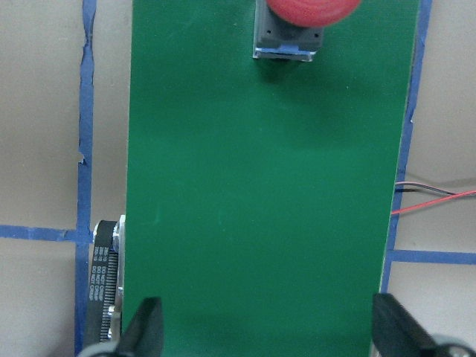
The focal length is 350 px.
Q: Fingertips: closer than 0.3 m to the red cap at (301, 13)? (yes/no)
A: yes
